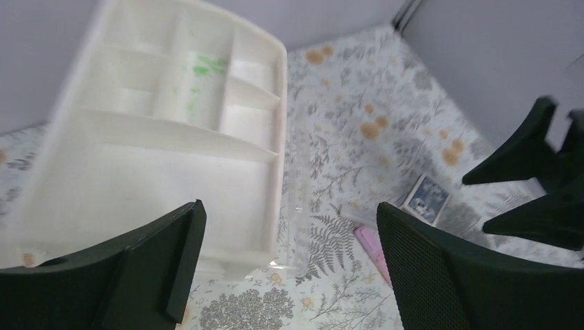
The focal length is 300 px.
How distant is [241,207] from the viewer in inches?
10.45

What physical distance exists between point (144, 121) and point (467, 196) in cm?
58.9

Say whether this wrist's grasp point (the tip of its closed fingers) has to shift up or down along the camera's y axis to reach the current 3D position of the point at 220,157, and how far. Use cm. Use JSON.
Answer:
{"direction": "up", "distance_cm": 2.9}

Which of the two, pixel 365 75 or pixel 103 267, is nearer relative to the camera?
pixel 103 267

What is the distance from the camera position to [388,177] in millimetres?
559

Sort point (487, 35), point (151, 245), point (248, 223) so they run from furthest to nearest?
point (487, 35), point (248, 223), point (151, 245)

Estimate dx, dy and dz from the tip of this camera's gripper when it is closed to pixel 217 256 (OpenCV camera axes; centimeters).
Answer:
(-5.1, 4.2, 5.6)

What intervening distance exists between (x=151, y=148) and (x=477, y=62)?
0.717 metres

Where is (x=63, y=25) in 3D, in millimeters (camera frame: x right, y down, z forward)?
(-276, -172, 352)

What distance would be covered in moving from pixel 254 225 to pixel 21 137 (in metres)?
0.431

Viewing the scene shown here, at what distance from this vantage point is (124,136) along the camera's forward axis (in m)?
0.247

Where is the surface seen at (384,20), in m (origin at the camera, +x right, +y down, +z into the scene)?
(0.229, -0.370, 0.738)

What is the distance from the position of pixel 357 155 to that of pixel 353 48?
0.276 metres

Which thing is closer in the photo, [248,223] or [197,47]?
[248,223]

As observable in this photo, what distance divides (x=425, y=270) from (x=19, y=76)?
1.670 feet

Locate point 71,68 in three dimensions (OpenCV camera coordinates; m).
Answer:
(-0.307, -0.138, 0.405)

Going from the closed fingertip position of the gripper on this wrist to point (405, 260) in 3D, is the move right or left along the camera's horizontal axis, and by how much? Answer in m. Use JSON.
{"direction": "right", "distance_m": 0.044}

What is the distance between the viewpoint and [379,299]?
18.38 inches

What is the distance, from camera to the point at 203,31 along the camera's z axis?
0.295m

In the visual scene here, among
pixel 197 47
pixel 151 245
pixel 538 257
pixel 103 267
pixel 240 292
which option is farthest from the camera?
pixel 538 257

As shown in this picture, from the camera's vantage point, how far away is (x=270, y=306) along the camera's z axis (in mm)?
428

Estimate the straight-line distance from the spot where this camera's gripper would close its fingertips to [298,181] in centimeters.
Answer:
36.7

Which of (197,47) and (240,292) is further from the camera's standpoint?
(240,292)

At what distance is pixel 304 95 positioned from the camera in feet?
1.944

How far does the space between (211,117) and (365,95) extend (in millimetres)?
424

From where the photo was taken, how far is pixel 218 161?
0.275 m

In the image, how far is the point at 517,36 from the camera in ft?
1.919
